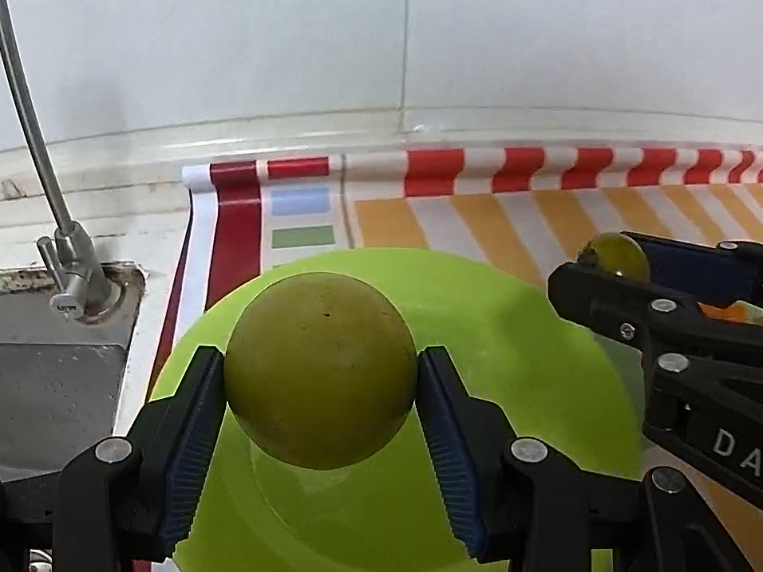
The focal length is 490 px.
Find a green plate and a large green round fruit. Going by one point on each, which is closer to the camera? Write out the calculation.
Green plate: pixel (345, 567), depth ≈ 15.2 cm
Large green round fruit: pixel (318, 361), depth ≈ 9.7 cm
Depths: 9.7 < 15.2
Closer to the camera: large green round fruit
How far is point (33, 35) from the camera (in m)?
0.272
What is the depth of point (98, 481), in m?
0.065
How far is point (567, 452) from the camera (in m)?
0.179
